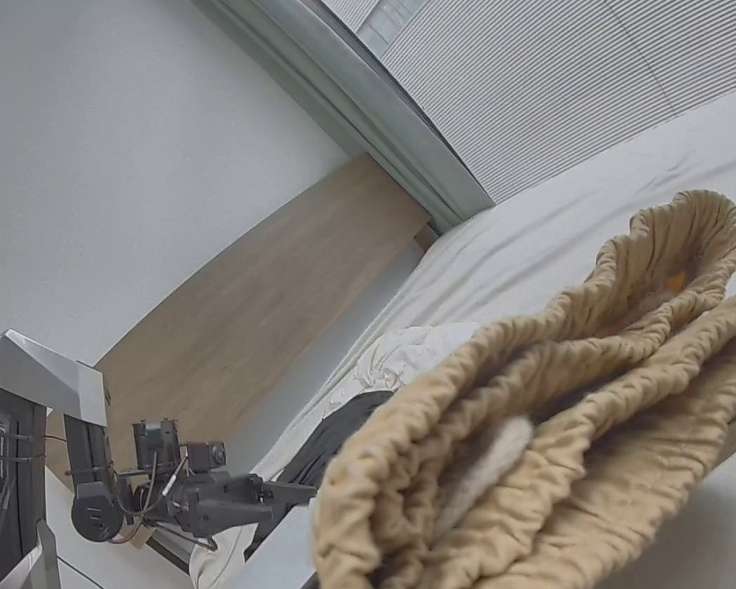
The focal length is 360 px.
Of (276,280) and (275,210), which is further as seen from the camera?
(275,210)

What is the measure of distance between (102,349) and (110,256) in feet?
0.899

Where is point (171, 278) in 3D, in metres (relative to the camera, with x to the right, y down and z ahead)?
(-0.592, -0.062, 1.045)

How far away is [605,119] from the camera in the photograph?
0.976m

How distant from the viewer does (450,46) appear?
3.796 feet

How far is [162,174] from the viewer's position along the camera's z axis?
1.124 m

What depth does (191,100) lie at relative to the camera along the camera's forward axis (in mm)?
1250

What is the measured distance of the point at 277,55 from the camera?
4.452 ft

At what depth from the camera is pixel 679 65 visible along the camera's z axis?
745 millimetres

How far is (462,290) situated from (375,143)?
2.770 ft

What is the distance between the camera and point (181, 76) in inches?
49.23

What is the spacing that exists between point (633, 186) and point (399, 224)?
0.926 metres

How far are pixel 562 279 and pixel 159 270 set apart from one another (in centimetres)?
105.8

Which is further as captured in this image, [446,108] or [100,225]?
[446,108]

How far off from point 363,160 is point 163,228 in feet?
2.602

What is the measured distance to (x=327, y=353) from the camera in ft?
3.792

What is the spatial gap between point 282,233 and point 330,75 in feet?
2.094

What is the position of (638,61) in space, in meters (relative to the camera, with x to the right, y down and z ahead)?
(0.758, -0.718, 0.819)

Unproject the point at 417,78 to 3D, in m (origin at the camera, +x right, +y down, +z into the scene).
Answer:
(0.174, -0.830, 1.311)

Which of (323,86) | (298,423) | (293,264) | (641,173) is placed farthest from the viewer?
(323,86)

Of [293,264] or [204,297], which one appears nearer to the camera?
[204,297]

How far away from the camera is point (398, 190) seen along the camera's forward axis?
1.494 m

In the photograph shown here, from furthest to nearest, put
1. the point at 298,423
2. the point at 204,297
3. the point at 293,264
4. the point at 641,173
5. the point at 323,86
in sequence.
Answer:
the point at 323,86
the point at 293,264
the point at 204,297
the point at 298,423
the point at 641,173
